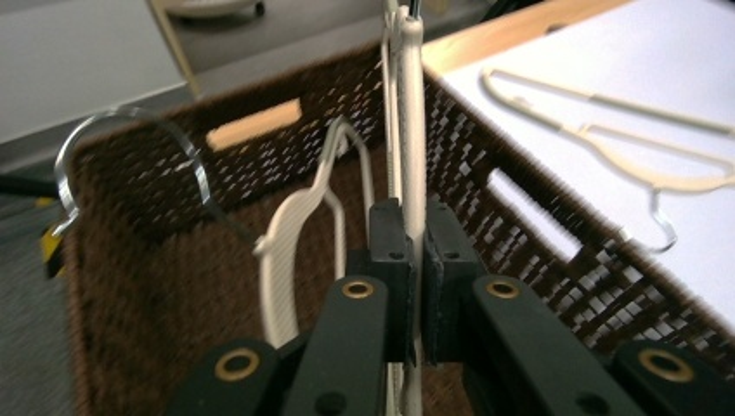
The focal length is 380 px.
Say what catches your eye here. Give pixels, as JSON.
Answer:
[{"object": "cream hanger bar", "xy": [411, 130]}]

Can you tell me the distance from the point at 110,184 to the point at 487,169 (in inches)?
10.80

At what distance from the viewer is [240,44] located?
5.274 feet

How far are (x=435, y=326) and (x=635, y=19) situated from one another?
697 mm

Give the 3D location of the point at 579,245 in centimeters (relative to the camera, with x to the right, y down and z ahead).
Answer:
(12.4, 2.2, 21.9)

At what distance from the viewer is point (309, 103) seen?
1.058ft

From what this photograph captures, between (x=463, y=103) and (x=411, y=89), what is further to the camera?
(x=463, y=103)

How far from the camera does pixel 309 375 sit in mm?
51

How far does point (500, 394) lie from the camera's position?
6.4cm

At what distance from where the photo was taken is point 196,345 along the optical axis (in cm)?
28.0

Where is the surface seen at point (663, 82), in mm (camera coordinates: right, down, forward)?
(377, -161, 477)

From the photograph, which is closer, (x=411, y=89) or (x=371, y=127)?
(x=411, y=89)

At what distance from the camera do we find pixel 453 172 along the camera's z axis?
310mm

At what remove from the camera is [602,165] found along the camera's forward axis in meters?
0.394

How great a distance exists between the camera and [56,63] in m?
1.057

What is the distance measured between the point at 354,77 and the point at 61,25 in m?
1.135

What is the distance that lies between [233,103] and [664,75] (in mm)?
536
